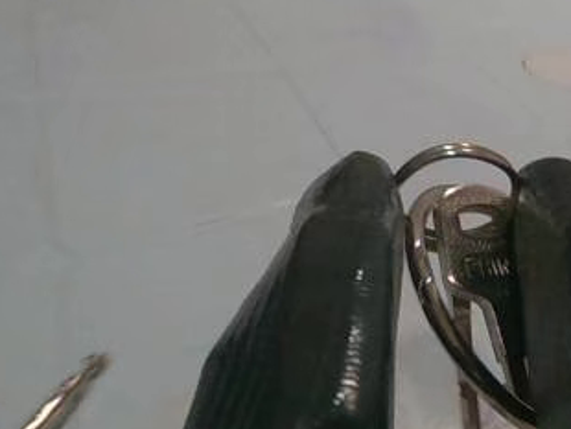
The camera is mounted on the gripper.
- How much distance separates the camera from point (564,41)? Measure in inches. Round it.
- 17 in.
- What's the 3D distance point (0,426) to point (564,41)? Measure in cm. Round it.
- 37 cm.
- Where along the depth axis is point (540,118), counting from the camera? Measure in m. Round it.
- 0.34 m.
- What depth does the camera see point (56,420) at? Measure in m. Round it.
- 0.19 m.
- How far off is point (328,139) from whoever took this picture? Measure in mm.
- 307 mm.
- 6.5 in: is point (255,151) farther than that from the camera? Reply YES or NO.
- YES.
